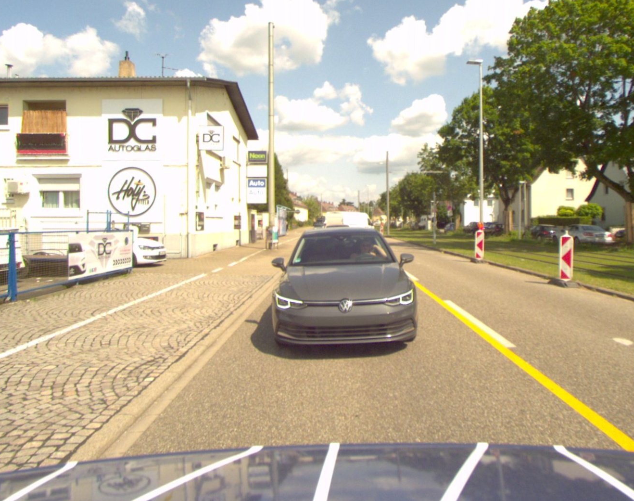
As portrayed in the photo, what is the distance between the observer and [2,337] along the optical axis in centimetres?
649

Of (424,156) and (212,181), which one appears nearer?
(212,181)

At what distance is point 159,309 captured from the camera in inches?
330

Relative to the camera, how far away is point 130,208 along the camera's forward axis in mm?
18193

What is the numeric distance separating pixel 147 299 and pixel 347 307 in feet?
19.7

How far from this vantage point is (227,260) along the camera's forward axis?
18144 millimetres

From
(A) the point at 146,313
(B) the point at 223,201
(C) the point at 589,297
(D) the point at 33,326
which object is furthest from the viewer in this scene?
(B) the point at 223,201

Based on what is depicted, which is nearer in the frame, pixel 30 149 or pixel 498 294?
pixel 498 294

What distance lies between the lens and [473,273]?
44.4 feet

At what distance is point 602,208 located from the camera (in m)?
46.6

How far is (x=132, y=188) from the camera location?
18116mm

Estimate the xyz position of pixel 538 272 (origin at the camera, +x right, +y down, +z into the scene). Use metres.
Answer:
(6.84, 0.65, 13.17)

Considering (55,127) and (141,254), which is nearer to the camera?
(141,254)

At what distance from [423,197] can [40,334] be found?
75417 mm

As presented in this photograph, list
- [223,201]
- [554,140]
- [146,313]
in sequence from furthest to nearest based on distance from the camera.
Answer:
1. [554,140]
2. [223,201]
3. [146,313]

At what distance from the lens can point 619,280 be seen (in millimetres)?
11772

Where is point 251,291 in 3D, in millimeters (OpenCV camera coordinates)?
(-1533, 957, 10720)

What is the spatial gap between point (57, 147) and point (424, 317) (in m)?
17.1

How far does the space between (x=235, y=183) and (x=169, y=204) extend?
7.50m

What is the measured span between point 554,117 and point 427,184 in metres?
46.2

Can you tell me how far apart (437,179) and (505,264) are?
44.5 m

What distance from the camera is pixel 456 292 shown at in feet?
32.0

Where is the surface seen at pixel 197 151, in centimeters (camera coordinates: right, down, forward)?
(-489, -413, 1821)
